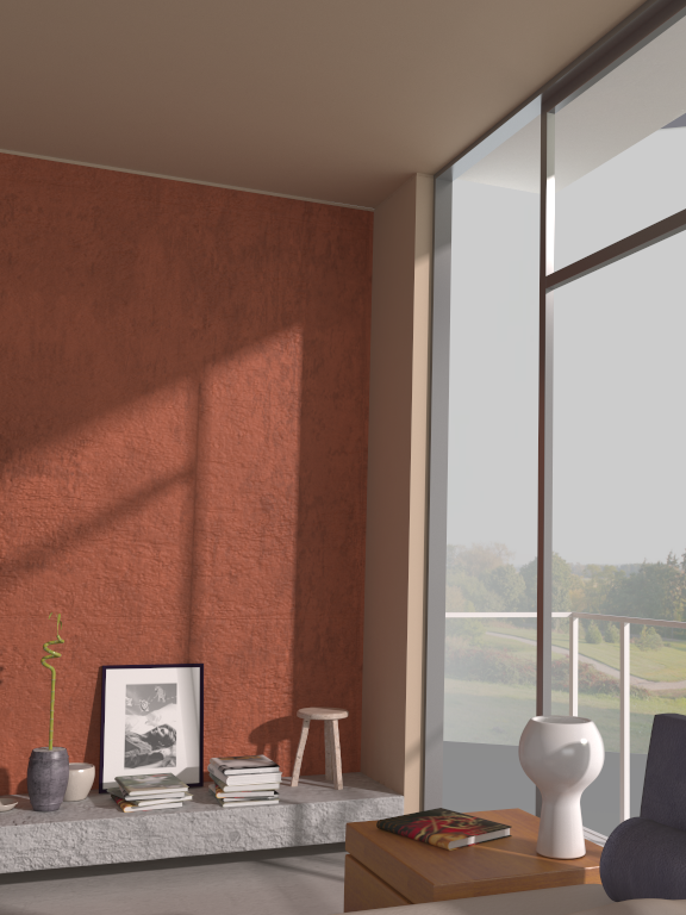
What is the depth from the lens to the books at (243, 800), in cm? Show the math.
Opposite edges: (209, 791), (279, 799)
Real size across the line of sight ≈ 31.0 cm
Size in the image = √((279 - 209)² + (799 - 791)²) = 70 px
Focal length ≈ 1060 px
Distance = focal length · real size / size in the image = 1060 · 31.0 / 70 = 469.4 cm
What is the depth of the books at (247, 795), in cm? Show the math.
Opposite edges: (209, 790), (278, 797)
Real size across the line of sight ≈ 30.7 cm
Size in the image = √((278 - 209)² + (797 - 790)²) = 69 px
Distance = focal length · real size / size in the image = 1060 · 30.7 / 69 = 471.6 cm
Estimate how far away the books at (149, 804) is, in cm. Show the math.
Opposite edges: (115, 802), (191, 798)
Real size across the line of sight ≈ 32.4 cm
Size in the image = √((191 - 115)² + (802 - 798)²) = 76 px
Distance = focal length · real size / size in the image = 1060 · 32.4 / 76 = 451.9 cm
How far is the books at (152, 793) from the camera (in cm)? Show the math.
Opposite edges: (123, 798), (188, 791)
Real size across the line of sight ≈ 28.1 cm
Size in the image = √((188 - 123)² + (798 - 791)²) = 65 px
Distance = focal length · real size / size in the image = 1060 · 28.1 / 65 = 458.2 cm
